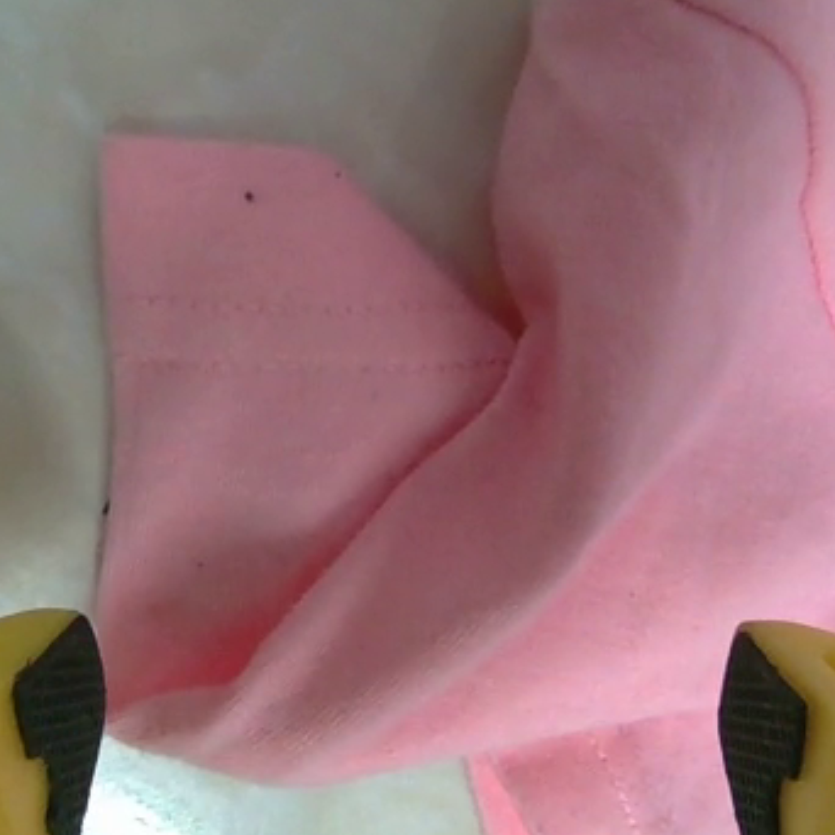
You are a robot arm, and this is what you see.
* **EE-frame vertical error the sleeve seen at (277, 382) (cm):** up 1.5
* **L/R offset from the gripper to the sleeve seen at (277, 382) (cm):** left 1.6
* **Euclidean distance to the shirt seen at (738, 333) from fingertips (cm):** 6.7
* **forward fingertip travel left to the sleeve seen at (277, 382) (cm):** 2.9
